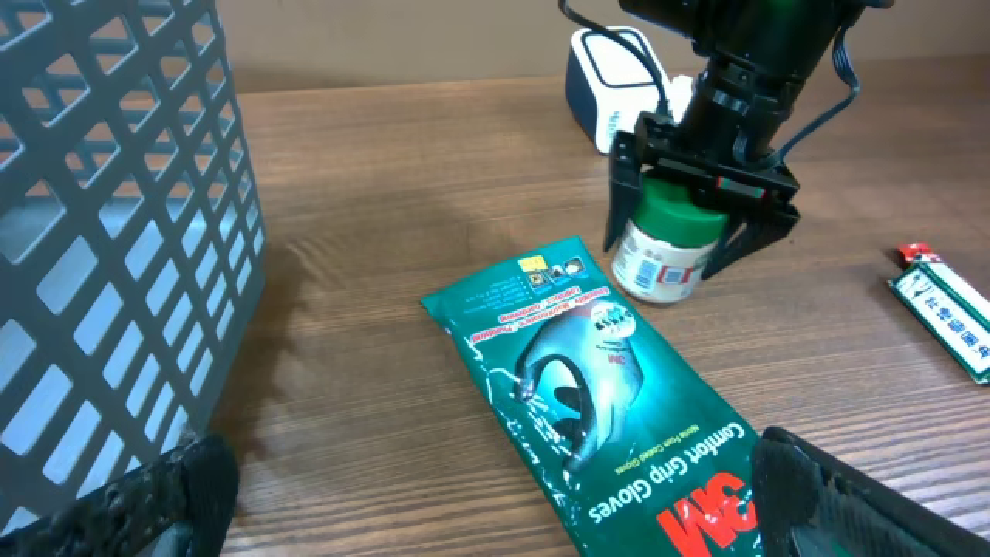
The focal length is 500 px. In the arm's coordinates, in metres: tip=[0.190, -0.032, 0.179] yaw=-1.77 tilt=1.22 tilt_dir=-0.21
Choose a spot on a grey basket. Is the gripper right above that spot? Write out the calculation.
Grey basket: at (132, 226)
Where the gripper would land: below the image
Gap right in the image ≈ -0.140 m
Gap up in the image ≈ 0.106 m
Image right, in the arm's axes = (cos(yaw), sin(yaw)) = (cos(-1.77), sin(-1.77)) = (-0.198, -0.980)
Image up, in the arm's axes = (-sin(yaw), cos(yaw)) = (0.980, -0.198)
Move = gap right * image right + gap up * image up = -0.140 * (-0.198, -0.980) + 0.106 * (0.980, -0.198) = (0.132, 0.116) m
Target = tip + move = (0.190, -0.032) + (0.132, 0.116) = (0.322, 0.084) m
Distance to move = sqrt(0.132^2 + 0.116^2) = 0.176 m
Lined up (within 0.02 m)? 0.176 >= 0.02, so no
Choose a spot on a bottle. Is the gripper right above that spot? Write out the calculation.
Bottle: at (672, 234)
Where the gripper would land: below the image
Gap right in the image ≈ 0.122 m
Gap up in the image ≈ 0.213 m
Image right, in the arm's axes = (cos(yaw), sin(yaw)) = (cos(-1.77), sin(-1.77)) = (-0.198, -0.980)
Image up, in the arm's axes = (-sin(yaw), cos(yaw)) = (0.980, -0.198)
Move = gap right * image right + gap up * image up = 0.122 * (-0.198, -0.980) + 0.213 * (0.980, -0.198) = (0.185, -0.162) m
Target = tip + move = (0.190, -0.032) + (0.185, -0.162) = (0.375, -0.194) m
Distance to move = sqrt(0.185^2 + (-0.162)^2) = 0.246 m
Lined up (within 0.02 m)? 0.246 >= 0.02, so no
